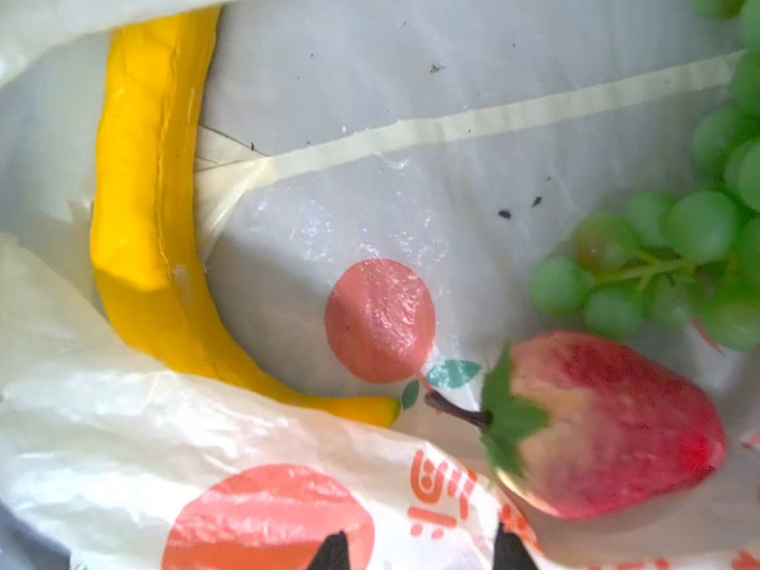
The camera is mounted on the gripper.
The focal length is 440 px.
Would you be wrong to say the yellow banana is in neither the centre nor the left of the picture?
yes
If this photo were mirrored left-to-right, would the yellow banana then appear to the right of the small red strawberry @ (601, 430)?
yes
